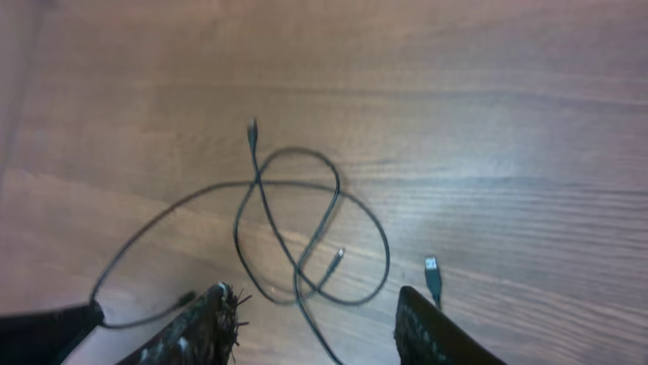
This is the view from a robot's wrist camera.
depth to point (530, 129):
0.38 metres.
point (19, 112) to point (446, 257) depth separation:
0.35 metres.
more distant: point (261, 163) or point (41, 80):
Point (41, 80).
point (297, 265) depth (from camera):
0.45 metres.
